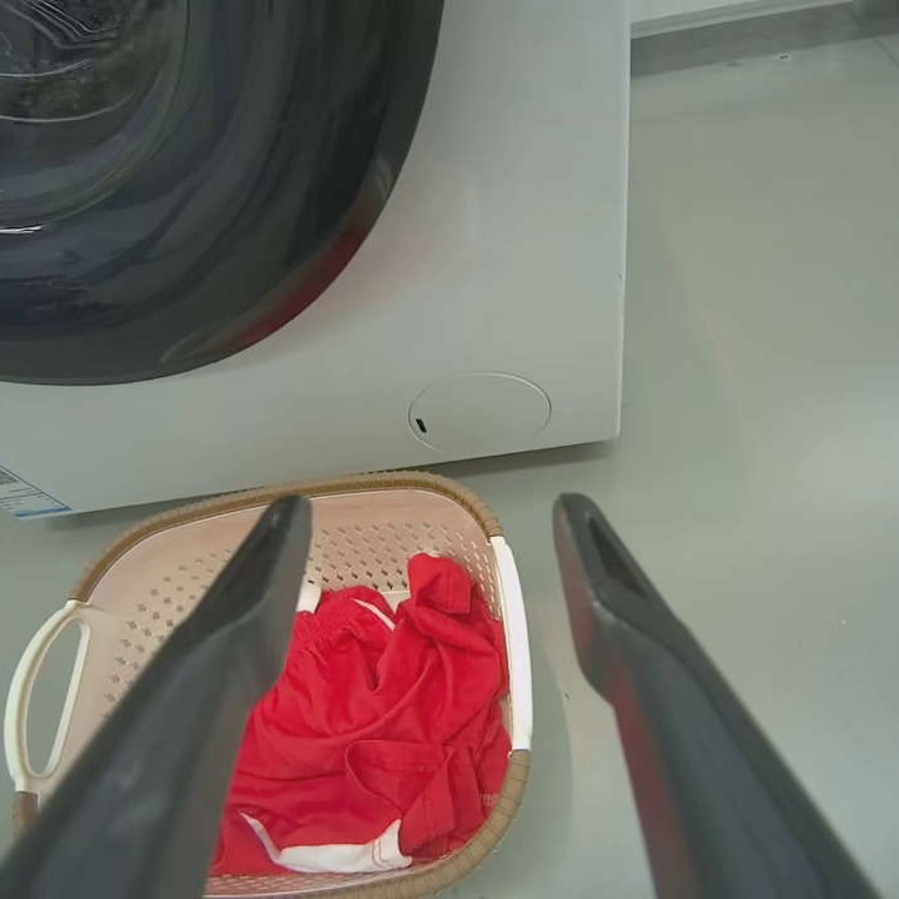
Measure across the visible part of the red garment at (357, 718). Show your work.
True size ≈ 16.9 cm
Opposite edges: (351, 589), (363, 843)
Apparent size = √((363 − 351)² + (843 − 589)²) = 254 px
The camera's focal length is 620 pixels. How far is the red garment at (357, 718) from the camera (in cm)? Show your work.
Depth = focal length × true size ÷ apparent size = 620 × 16.9 ÷ 254 = 41.3 cm
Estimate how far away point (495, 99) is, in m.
0.290
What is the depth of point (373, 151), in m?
0.279
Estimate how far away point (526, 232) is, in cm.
35.0
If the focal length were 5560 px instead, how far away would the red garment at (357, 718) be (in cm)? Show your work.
Depth = focal length × true size ÷ apparent size = 5560 × 16.9 ÷ 254 = 369.9 cm
